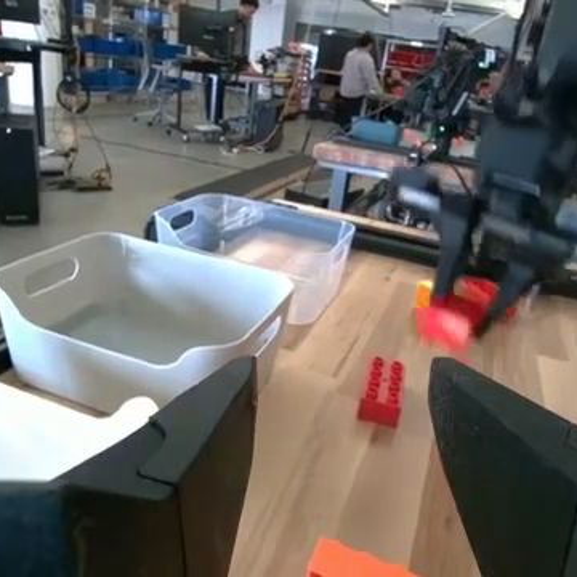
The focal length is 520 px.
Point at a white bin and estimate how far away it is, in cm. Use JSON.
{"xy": [281, 239], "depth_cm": 73.1}
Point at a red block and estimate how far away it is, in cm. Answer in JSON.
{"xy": [382, 399], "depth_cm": 39.5}
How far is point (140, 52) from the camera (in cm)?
458.4
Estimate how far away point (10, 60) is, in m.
3.518
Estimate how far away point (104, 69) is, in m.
4.462
